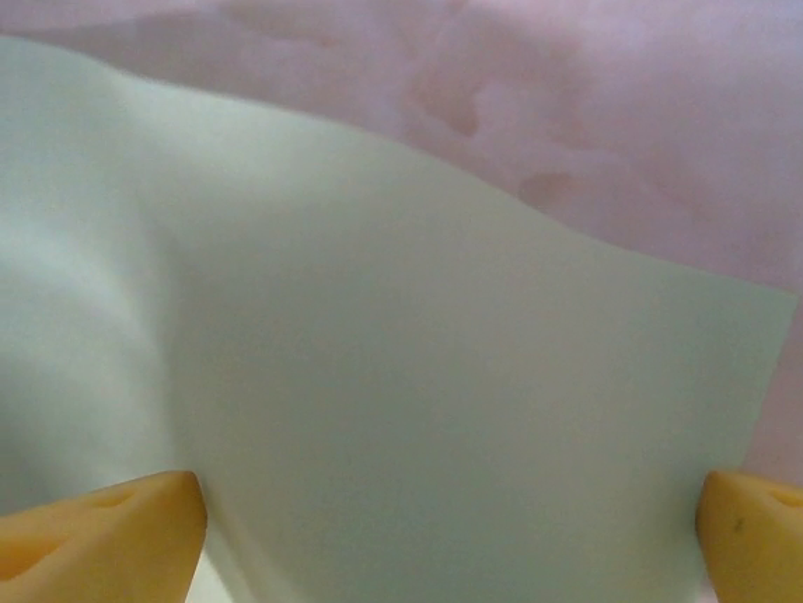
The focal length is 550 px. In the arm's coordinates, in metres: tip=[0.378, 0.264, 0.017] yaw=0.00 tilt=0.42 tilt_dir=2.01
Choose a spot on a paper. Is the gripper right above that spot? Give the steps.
Paper: at (446, 408)
Where the gripper would land: (459, 483)
Offset right in the image ≈ -0.003 m
Offset up in the image ≈ 0.014 m
Image right, in the arm's axes = (cos(yaw), sin(yaw)) = (cos(0.00), sin(0.00)) = (1.000, 0.000)
Image up, in the arm's axes = (-sin(yaw), cos(yaw)) = (0.000, 1.000)
Move = offset right × image right + offset up × image up = -0.003 × (1.000, 0.000) + 0.014 × (0.000, 1.000) = (-0.003, 0.014) m
Target = tip + move = (0.378, 0.264) + (-0.003, 0.014) = (0.375, 0.278) m
Length of the move = √((-0.003)² + 0.014²) = 0.014 m
Lined up (within 0.02 m)? 0.014 < 0.02, so yes
